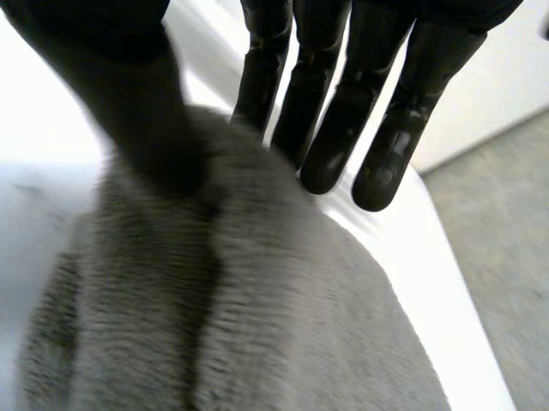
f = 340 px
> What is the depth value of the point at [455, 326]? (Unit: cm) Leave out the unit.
48.8
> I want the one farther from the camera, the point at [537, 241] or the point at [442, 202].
point at [442, 202]
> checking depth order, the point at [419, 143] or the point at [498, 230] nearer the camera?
point at [498, 230]
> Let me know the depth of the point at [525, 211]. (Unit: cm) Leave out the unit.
63.4
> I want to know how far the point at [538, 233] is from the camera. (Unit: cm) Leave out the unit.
60.1
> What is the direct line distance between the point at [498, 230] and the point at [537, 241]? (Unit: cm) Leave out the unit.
6.5
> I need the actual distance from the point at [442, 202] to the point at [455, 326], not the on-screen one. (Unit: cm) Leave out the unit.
35.7
